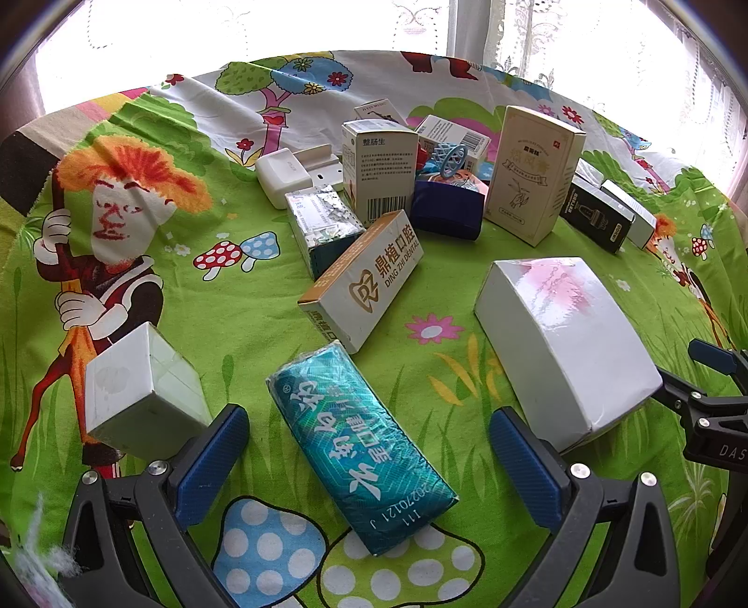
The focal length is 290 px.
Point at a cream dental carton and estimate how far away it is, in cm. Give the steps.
Position in the image: (369, 280)
Edges: (342, 254), (392, 300)
Span in pixels = √((392 − 342)² + (300 − 254)²) = 68 px
Real span ≈ 3.2 cm
Distance from the camera = focal length × real span / span in pixels = 290 × 3.2 / 68 = 13.6 cm
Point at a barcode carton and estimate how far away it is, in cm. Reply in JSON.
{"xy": [378, 172], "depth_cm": 16.0}
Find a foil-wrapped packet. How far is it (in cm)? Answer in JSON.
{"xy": [362, 449], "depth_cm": 7.9}
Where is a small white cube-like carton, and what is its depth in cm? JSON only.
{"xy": [140, 388], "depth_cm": 7.0}
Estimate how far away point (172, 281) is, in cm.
16.0
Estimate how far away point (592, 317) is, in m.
0.102
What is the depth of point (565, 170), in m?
0.139
